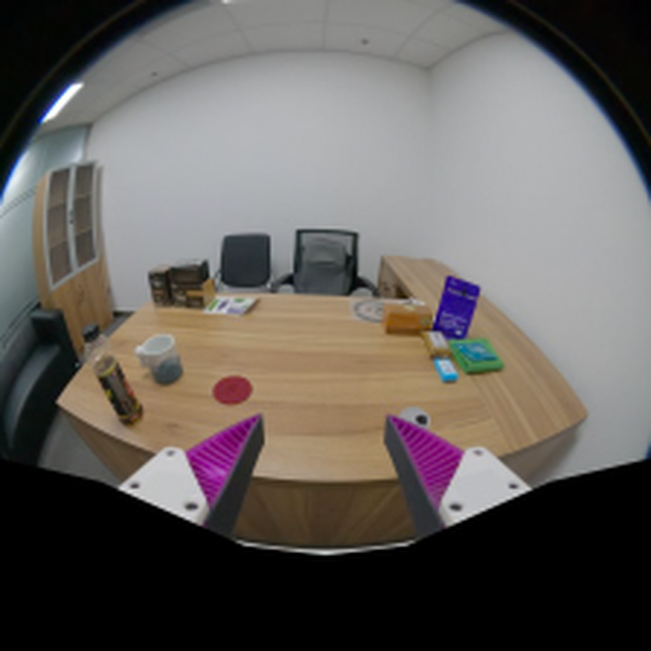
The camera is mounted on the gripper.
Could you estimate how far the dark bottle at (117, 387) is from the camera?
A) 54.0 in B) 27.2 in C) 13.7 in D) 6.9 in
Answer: C) 13.7 in
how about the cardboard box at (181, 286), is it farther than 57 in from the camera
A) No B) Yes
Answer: A) No
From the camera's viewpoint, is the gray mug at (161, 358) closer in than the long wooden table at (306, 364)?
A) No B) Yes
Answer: B) Yes
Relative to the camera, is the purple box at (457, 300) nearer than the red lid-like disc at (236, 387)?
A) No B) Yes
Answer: A) No
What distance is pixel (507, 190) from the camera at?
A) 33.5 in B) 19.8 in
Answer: A) 33.5 in
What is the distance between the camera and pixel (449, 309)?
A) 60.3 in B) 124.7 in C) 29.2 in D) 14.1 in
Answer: C) 29.2 in
